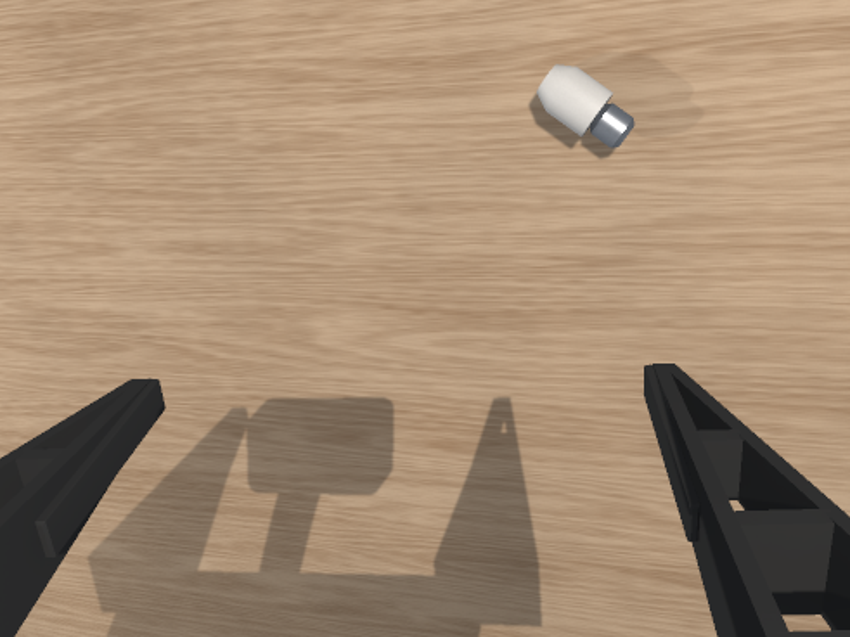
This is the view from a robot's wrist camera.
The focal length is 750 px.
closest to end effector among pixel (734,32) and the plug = plug
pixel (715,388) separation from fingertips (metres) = 0.204
